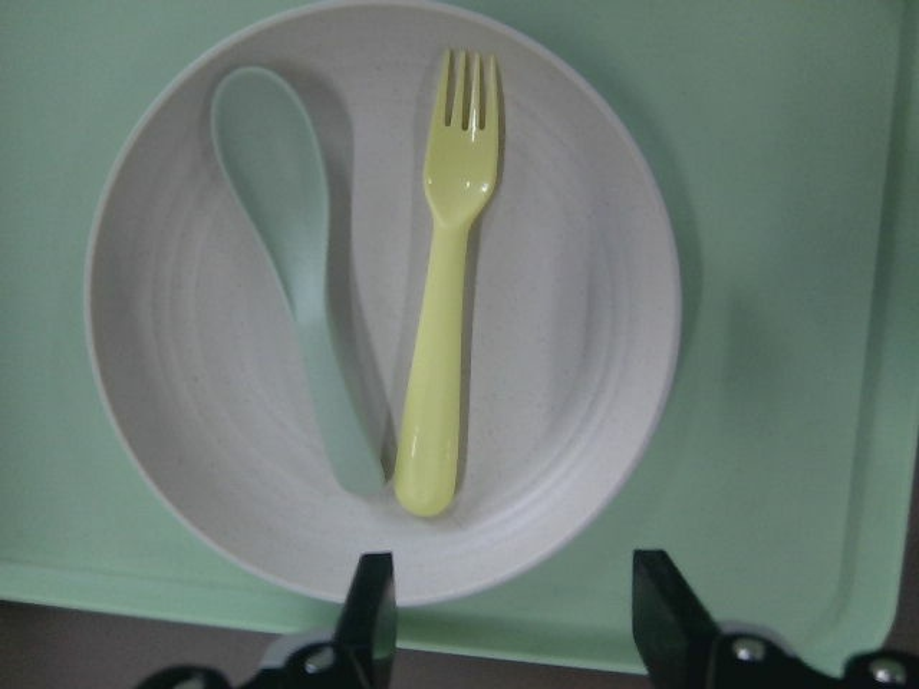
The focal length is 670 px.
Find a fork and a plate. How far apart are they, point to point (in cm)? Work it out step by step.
Fork: pixel (461, 158), depth ≈ 23.3 cm
Plate: pixel (572, 302), depth ≈ 23.9 cm
Difference across the image ≈ 6.4 cm
Depth difference = 23.9 − 23.3 = 0.6 cm
Total distance = √(difference across the image² + depth difference²) = √(6.4² + 0.6²) = 6.4 cm
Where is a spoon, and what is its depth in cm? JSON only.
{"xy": [266, 144], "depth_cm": 23.1}
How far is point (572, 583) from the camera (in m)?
0.250
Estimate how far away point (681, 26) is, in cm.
23.6
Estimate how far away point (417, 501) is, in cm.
24.1
